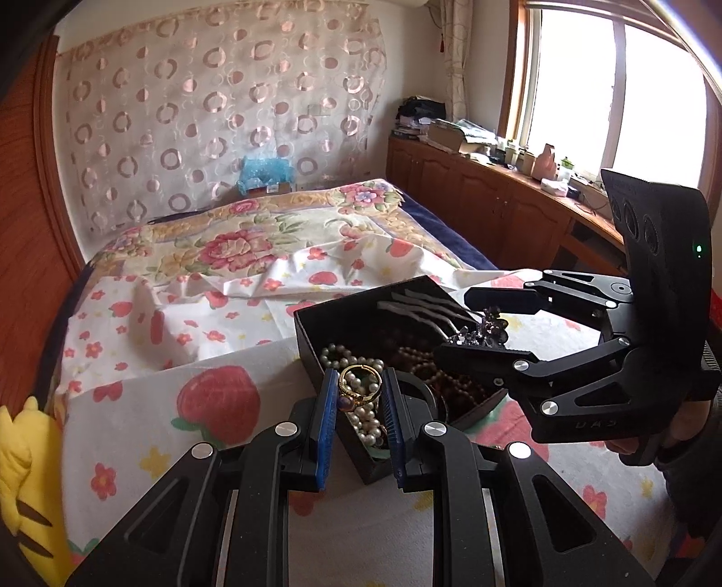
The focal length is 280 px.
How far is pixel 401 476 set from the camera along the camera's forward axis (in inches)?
2.65

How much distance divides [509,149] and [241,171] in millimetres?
1789

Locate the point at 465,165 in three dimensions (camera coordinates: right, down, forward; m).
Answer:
(0.619, -0.837, 1.402)

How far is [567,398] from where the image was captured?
0.083 m

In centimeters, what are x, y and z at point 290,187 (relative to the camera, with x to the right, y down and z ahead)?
(-46.6, -79.8, 168.9)

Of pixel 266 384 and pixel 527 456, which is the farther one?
pixel 266 384

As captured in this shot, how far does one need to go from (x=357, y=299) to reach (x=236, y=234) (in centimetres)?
92.9

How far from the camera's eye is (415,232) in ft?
3.435

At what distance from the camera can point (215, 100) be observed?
1.202 m

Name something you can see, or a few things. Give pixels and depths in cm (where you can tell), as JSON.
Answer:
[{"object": "black jewelry box", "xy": [316, 325], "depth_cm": 22.0}, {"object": "gold ring", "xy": [359, 384]}, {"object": "yellow plush toy", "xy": [23, 479]}, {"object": "comb", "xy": [490, 328], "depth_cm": 15.5}]

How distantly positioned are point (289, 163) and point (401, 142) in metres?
0.852

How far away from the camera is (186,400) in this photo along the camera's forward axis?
0.640 feet

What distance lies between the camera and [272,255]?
0.860 metres

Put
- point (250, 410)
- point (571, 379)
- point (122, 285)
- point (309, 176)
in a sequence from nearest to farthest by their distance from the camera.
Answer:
point (571, 379)
point (250, 410)
point (122, 285)
point (309, 176)

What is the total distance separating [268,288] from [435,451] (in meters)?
0.701

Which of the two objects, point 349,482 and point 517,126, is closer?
point 349,482

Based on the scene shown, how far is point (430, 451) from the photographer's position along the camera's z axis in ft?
0.236

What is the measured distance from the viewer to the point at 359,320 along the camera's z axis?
9.33 inches
